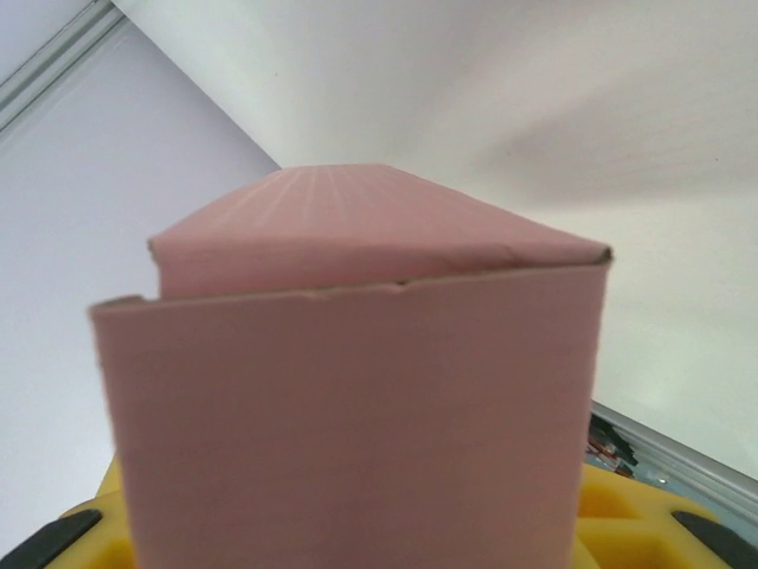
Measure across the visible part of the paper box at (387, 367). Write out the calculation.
Real size ≈ 5.1 cm
Edges: (103, 367), (592, 367)
Size in the image = 592 - 103 = 489 px
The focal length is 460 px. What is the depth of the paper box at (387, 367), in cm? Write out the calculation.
Depth = focal length · real size / size in the image = 460 · 5.1 / 489 = 4.8 cm
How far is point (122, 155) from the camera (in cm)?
66.4
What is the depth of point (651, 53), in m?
0.10
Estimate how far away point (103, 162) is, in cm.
65.9
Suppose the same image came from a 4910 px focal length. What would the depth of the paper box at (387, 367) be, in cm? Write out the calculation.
Depth = focal length · real size / size in the image = 4910 · 5.1 / 489 = 51.2 cm
